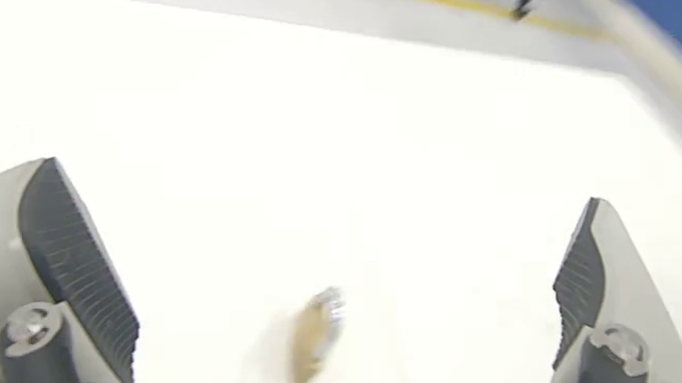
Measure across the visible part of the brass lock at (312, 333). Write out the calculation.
Real size ~ 6.3 cm
Endpoints: (286, 381), (337, 288)
Size in the image = sqrt((337 - 286)**2 + (381 - 288)**2) = 106 px
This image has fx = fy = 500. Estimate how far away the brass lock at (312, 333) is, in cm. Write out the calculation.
Distance from the camera = focal length * real size / size in the image = 500 * 6.3 / 106 = 29.7 cm
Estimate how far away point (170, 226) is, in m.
0.32
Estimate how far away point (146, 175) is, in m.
0.34
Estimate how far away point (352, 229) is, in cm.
38.1
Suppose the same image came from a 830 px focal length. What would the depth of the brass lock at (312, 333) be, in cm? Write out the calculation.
Distance from the camera = focal length * real size / size in the image = 830 * 6.3 / 106 = 49.3 cm
